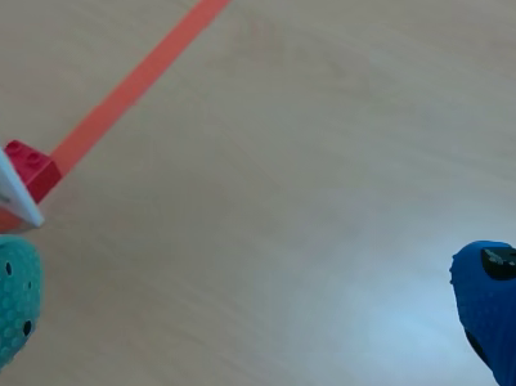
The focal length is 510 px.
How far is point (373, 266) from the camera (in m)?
0.327
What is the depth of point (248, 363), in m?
0.296
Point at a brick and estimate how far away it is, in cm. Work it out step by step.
Pixel: (31, 170)
Opposite edges: (18, 141), (50, 191)
Apparent size = √((50 - 18)² + (191 - 141)²) = 59 px
Physical size ≈ 3.7 cm
Depth = focal length × physical size / apparent size = 510 × 3.7 / 59 = 32.0 cm
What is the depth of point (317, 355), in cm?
30.1
